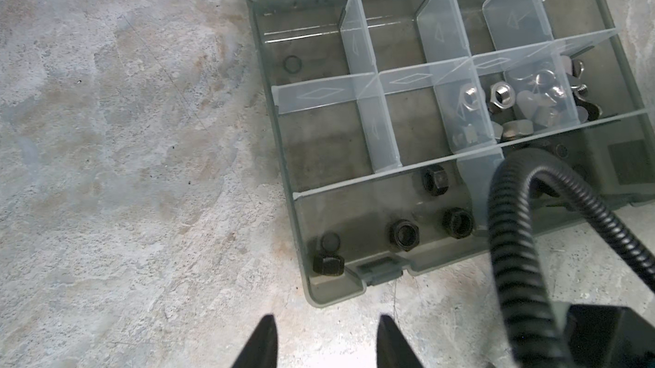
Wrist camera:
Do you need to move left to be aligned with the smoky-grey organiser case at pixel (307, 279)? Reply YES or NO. YES
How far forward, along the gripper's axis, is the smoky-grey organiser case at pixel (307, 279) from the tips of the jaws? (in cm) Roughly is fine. 8 cm
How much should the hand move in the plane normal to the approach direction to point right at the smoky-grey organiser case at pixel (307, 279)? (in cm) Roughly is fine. 1 cm to the left, 7 cm down
